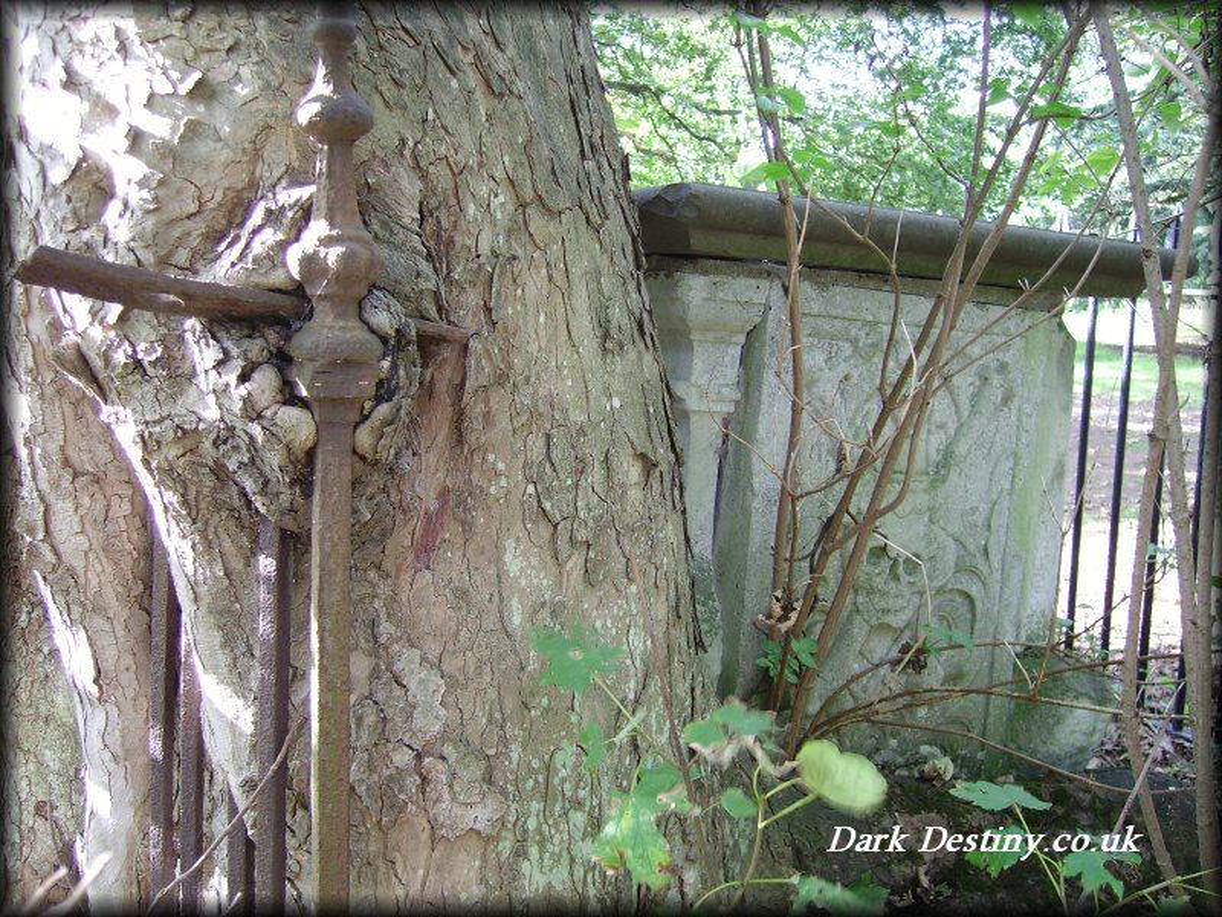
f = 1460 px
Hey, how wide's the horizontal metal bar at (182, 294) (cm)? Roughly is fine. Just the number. 3
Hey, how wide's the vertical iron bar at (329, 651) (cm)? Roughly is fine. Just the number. 3
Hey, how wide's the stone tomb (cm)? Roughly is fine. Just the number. 86
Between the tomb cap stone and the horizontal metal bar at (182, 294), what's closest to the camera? horizontal metal bar
